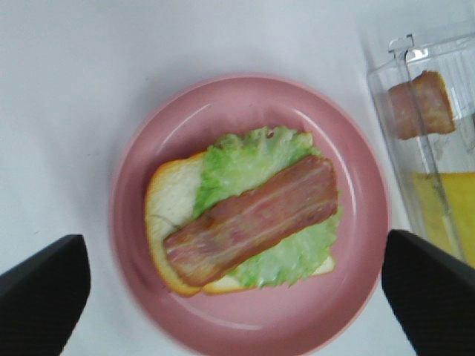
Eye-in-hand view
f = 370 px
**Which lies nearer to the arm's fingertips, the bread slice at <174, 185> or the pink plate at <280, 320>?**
bread slice

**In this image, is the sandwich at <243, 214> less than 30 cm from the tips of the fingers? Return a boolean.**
true

